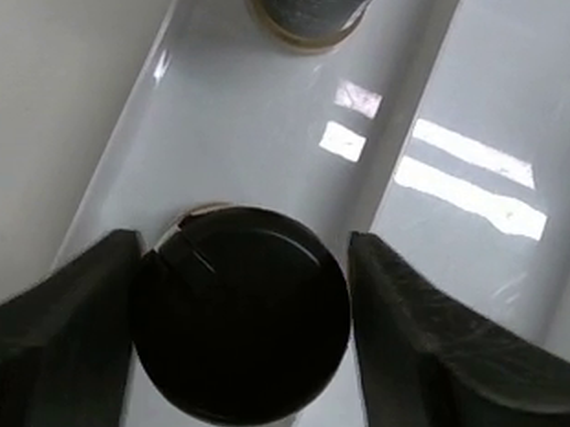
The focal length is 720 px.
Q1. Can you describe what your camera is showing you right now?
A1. I'm looking at a glossy, pale grey-white surface with a raised ridge and bright reflections of light. A round black object sits between my two dark gripper fingers, and part of another dark, rounded object shows at the top edge.

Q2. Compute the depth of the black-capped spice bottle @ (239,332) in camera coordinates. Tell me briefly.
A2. The depth is 13.2 cm.

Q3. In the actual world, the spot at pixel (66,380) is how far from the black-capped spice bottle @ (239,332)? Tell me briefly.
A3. Around 4.1 cm.

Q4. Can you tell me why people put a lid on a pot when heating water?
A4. A lid keeps the heat in, so the water boils faster.

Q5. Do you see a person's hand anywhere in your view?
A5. No, there isn't one

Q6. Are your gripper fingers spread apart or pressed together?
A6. Spread apart

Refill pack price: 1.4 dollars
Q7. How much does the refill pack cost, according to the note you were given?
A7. 1.4 dollars

